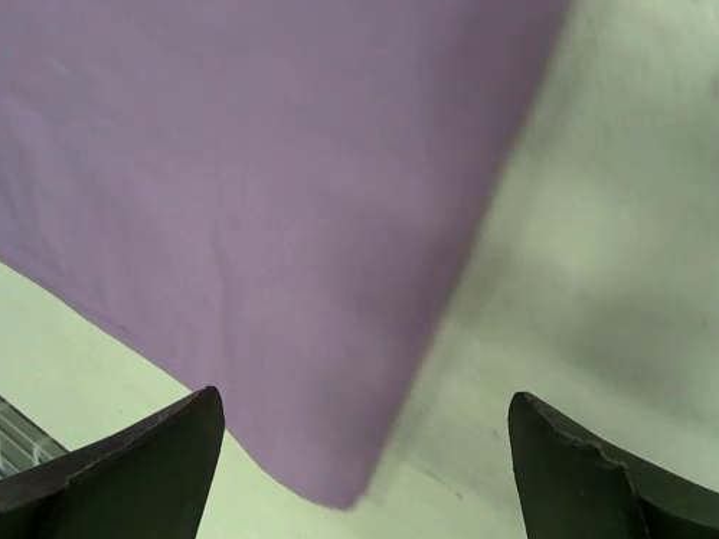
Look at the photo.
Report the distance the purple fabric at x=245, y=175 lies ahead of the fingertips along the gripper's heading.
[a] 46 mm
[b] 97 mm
b
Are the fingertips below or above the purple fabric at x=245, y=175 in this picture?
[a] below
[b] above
a
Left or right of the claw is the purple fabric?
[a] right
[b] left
b
